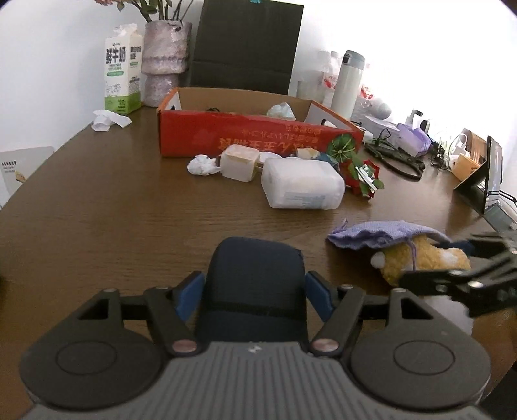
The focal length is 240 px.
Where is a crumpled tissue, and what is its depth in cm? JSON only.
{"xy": [202, 165], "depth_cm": 29.1}
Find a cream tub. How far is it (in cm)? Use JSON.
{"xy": [241, 162], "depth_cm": 28.9}
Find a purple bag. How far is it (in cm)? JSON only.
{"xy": [381, 237], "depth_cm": 18.6}
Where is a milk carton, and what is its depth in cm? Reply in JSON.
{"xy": [123, 69], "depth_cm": 41.6}
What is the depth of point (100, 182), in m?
0.262
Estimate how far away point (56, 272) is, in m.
0.153
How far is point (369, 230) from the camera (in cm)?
19.7
